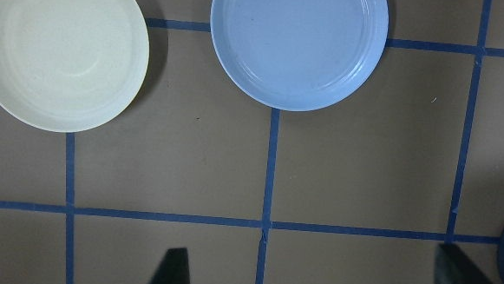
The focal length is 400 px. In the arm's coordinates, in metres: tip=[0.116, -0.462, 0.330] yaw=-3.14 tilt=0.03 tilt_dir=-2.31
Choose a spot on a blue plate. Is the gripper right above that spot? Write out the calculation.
Blue plate: at (299, 19)
Spot straight below the gripper: (284, 131)
Offset right in the picture ≈ 0.020 m
Offset up in the picture ≈ 0.134 m
Picture right, in the arm's axes = (cos(yaw), sin(yaw)) = (cos(-3.14), sin(-3.14)) = (-1.000, -0.002)
Picture up, in the arm's axes = (-sin(yaw), cos(yaw)) = (0.002, -1.000)
Move = offset right × picture right + offset up × picture up = 0.020 × (-1.000, -0.002) + 0.134 × (0.002, -1.000) = (-0.020, -0.134) m
New position = tip + move = (0.116, -0.462) + (-0.020, -0.134) = (0.096, -0.596) m
Length of the move = √((-0.020)² + (-0.134)²) = 0.135 m
Lined up (within 0.02 m)? 0.135 ≥ 0.02, so no
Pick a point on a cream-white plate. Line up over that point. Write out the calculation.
Cream-white plate: at (64, 41)
Spot straight below the gripper: (284, 131)
Offset right in the picture ≈ -0.256 m
Offset up in the picture ≈ 0.115 m
Picture right, in the arm's axes = (cos(yaw), sin(yaw)) = (cos(-3.14), sin(-3.14)) = (-1.000, -0.002)
Picture up, in the arm's axes = (-sin(yaw), cos(yaw)) = (0.002, -1.000)
Move = offset right × picture right + offset up × picture up = -0.256 × (-1.000, -0.002) + 0.115 × (0.002, -1.000) = (0.256, -0.114) m
New position = tip + move = (0.116, -0.462) + (0.256, -0.114) = (0.372, -0.576) m
Length of the move = √(0.256² + (-0.114)²) = 0.280 m
Already lined up (within 0.02 m)? 0.280 ≥ 0.02, so no
